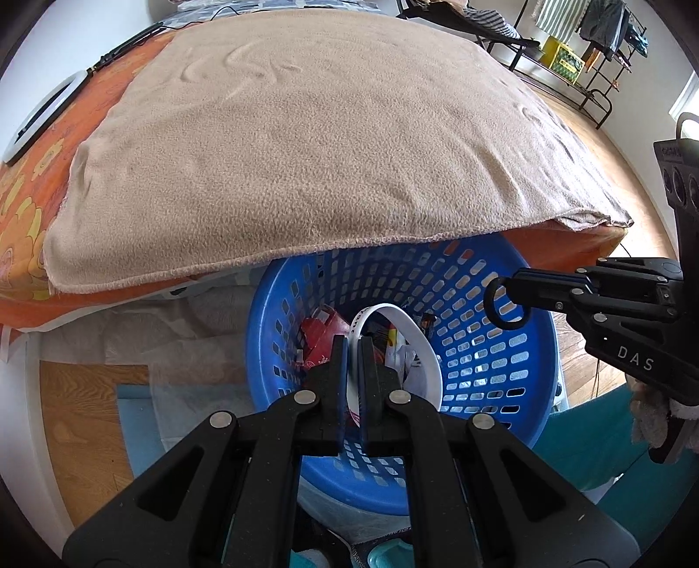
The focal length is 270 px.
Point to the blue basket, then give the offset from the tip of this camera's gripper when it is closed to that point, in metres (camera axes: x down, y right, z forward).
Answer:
(516,420), offset (0.088, 0.141, 0.042)

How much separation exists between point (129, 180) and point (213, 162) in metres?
0.06

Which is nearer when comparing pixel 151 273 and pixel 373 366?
pixel 373 366

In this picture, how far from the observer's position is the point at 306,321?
28.7cm

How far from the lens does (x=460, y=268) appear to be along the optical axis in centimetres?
27.2

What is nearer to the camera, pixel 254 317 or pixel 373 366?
pixel 373 366

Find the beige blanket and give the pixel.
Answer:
[332,131]

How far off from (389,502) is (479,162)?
0.24 m

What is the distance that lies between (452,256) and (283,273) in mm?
175

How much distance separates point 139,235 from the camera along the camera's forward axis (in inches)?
4.44

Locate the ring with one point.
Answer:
(503, 302)

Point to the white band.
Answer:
(420,345)

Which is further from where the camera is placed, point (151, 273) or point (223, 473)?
point (151, 273)

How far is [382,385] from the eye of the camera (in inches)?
3.22

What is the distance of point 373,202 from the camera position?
139mm

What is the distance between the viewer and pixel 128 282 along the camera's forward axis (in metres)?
0.11

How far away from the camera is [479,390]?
0.26 meters

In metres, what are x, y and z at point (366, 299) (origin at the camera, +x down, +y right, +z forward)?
(0.034, 0.023, 0.381)

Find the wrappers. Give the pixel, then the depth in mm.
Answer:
(323, 337), 298 mm

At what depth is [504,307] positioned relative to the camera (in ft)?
0.79

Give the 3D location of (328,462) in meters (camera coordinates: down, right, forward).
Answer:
(0.128, -0.015, 0.153)

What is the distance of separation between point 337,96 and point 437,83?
13.2cm
